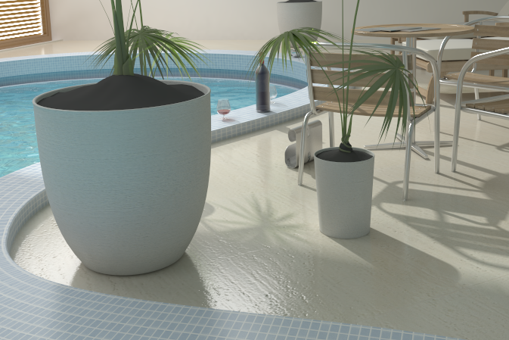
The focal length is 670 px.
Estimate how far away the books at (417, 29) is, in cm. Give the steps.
Edge pixels: (399, 30), (440, 28)
Real span: about 23.8 cm
Span in pixels = sqrt((440 - 399)^2 + (30 - 28)^2) = 41 px
Depth = focal length * real span / span in pixels = 670 * 23.8 / 41 = 388.9 cm
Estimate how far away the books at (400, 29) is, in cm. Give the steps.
Edge pixels: (373, 30), (422, 29)
Real span: about 28.2 cm
Span in pixels = sqrt((422 - 373)^2 + (30 - 29)^2) = 49 px
Depth = focal length * real span / span in pixels = 670 * 28.2 / 49 = 385.6 cm
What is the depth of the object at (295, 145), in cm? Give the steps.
Edge pixels: (297, 123), (296, 167)
Real span: about 25.0 cm
Span in pixels = sqrt((297 - 296)^2 + (167 - 123)^2) = 44 px
Depth = focal length * real span / span in pixels = 670 * 25.0 / 44 = 380.7 cm
